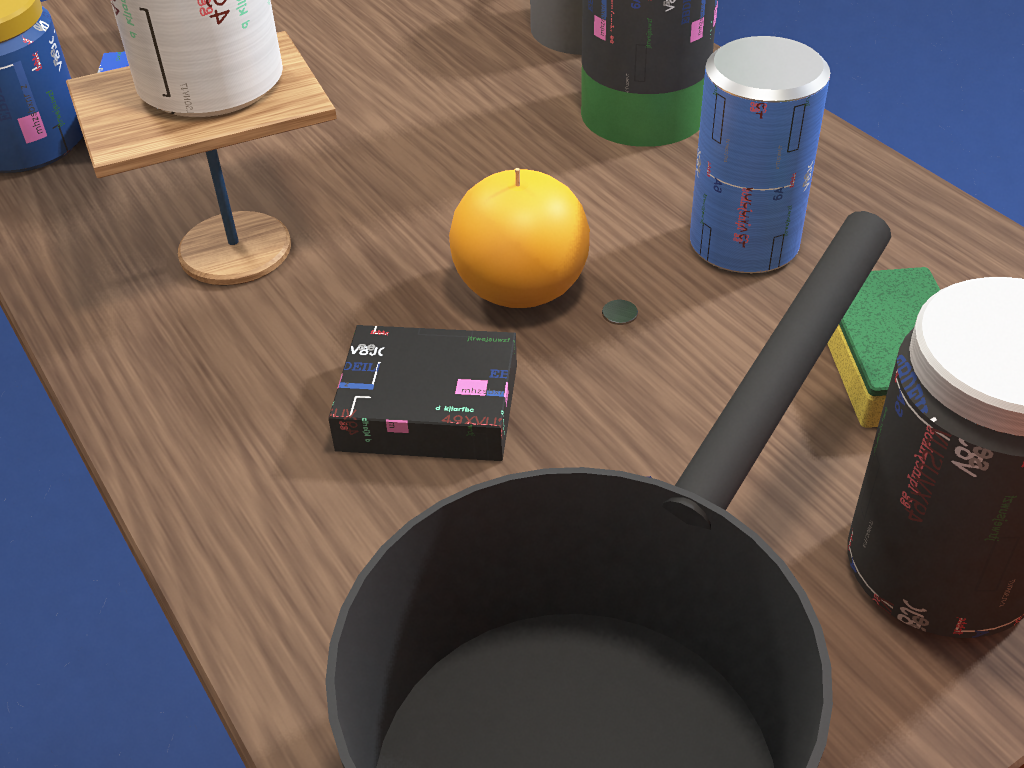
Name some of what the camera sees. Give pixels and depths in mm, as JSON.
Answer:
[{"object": "can", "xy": [756, 152], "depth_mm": 626}]

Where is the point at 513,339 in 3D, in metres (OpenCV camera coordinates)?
(0.001, -0.023, 0.615)

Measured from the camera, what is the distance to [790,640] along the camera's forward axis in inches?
16.68

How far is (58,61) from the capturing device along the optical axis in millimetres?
771

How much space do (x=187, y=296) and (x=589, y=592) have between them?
32.5 centimetres

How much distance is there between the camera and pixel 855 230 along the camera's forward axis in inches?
20.21

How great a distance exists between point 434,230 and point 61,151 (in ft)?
0.894

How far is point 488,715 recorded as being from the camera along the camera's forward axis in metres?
0.481

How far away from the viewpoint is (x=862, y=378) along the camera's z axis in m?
0.587

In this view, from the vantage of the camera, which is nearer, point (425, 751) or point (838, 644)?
point (425, 751)

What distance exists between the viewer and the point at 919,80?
8.755 feet

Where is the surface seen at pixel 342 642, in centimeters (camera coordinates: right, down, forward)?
(-5.9, 9.0, 40.6)

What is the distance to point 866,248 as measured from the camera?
509 mm

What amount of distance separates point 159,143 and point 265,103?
6.2cm

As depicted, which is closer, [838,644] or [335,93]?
[838,644]

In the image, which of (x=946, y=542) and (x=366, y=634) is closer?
(x=366, y=634)

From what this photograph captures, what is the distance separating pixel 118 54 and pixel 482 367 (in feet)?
1.411

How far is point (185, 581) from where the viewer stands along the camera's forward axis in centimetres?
53.9
